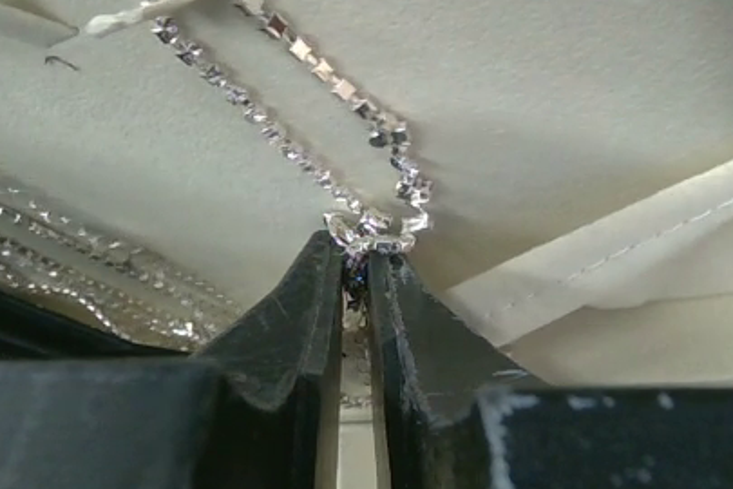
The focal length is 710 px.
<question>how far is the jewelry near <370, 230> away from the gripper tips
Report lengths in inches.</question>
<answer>0.5 inches</answer>
